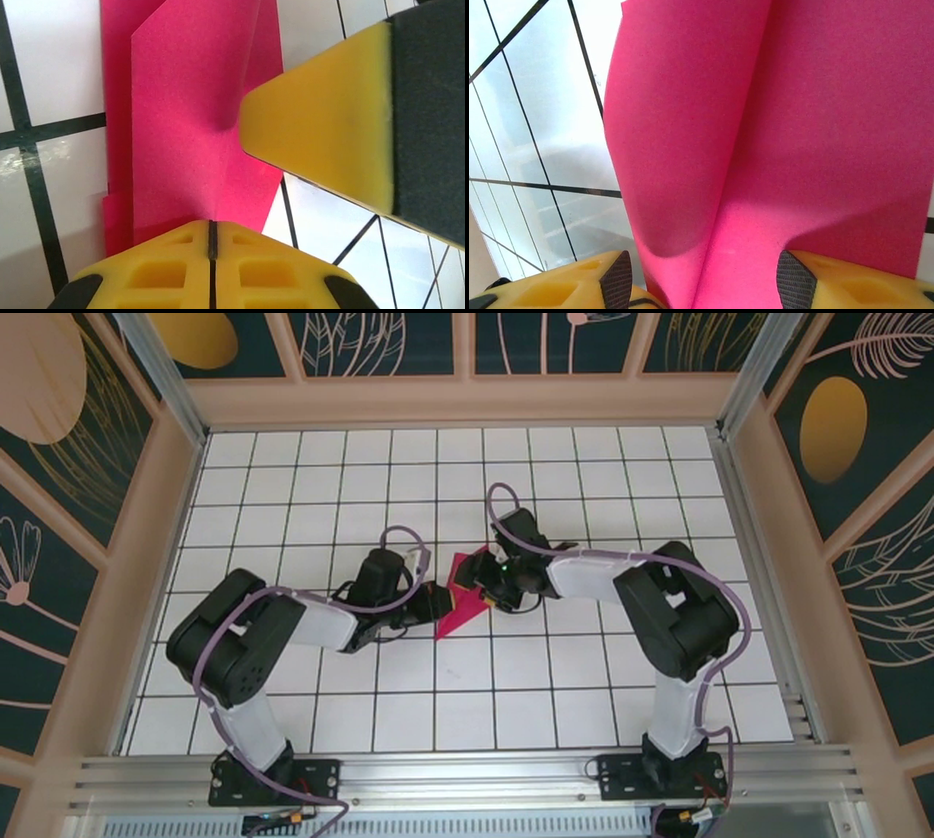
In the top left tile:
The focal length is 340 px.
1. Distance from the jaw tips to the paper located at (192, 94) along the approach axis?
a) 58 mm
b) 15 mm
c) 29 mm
c
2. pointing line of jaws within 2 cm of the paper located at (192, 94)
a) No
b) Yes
a
